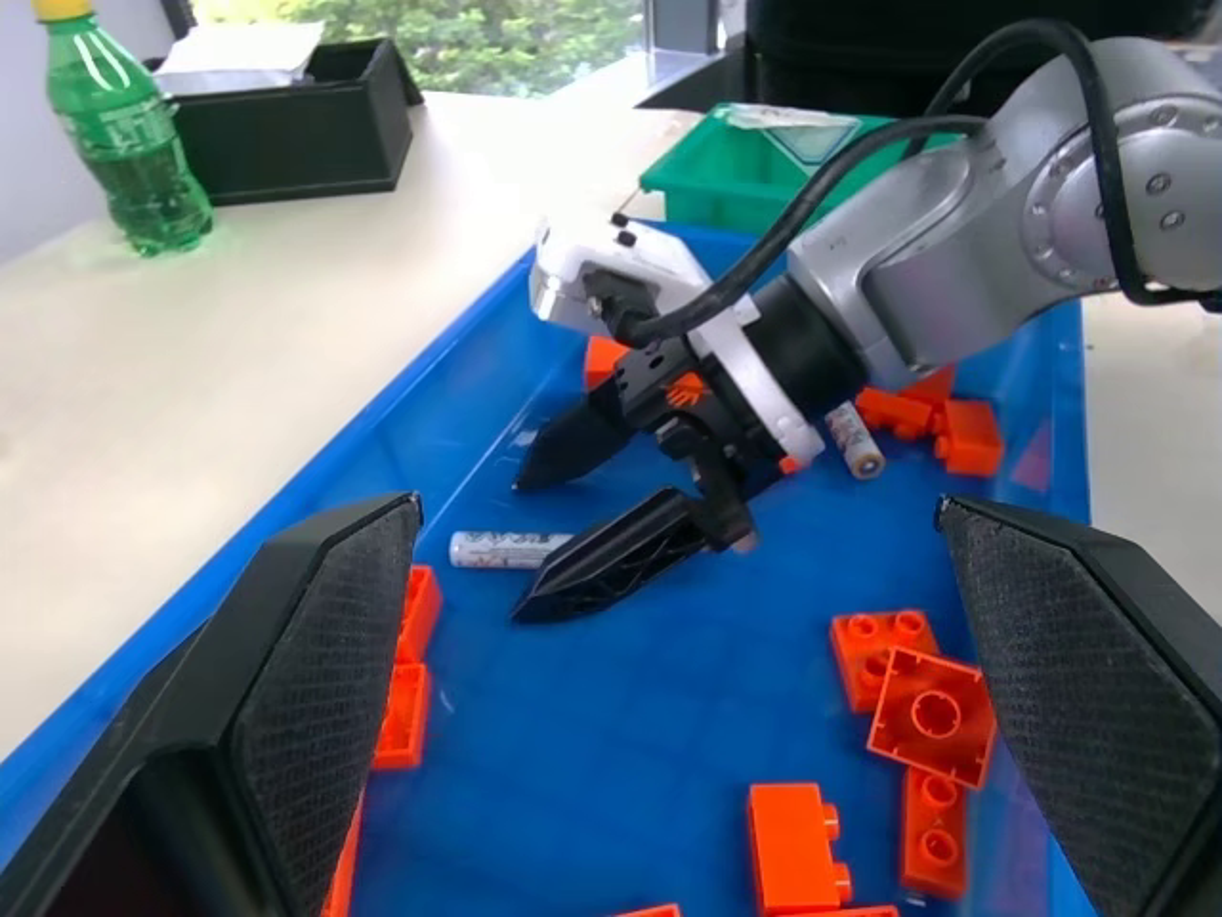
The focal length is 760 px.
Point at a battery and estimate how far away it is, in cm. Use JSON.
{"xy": [472, 549], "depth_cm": 26.6}
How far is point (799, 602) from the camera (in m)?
0.254
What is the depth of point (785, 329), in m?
0.229
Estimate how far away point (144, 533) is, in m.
0.309
